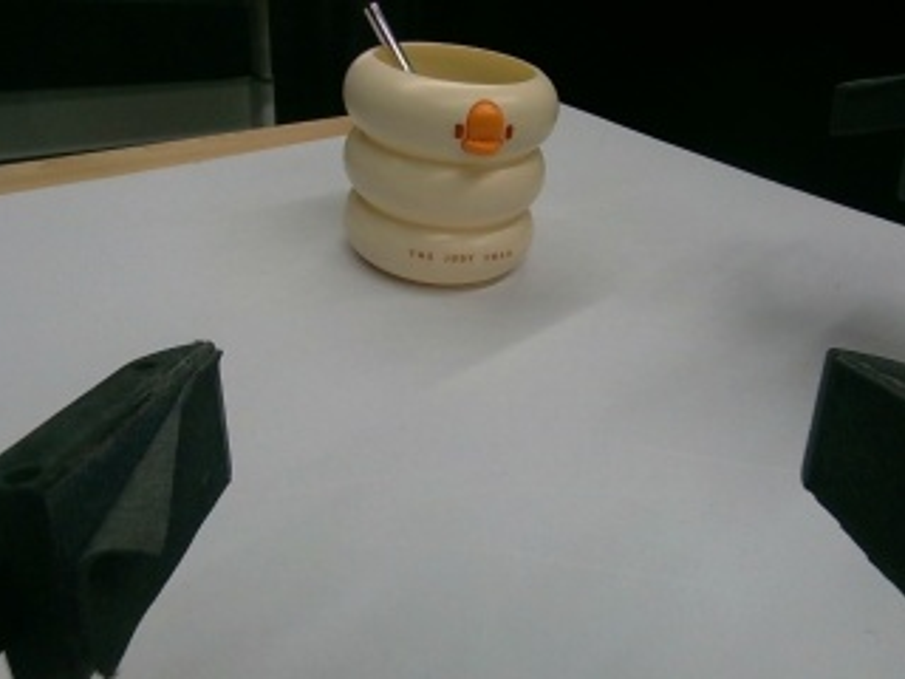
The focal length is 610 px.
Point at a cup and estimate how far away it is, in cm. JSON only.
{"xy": [453, 120], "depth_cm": 25.5}
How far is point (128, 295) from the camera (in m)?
0.277
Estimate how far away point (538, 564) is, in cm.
18.9
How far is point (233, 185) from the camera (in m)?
0.390
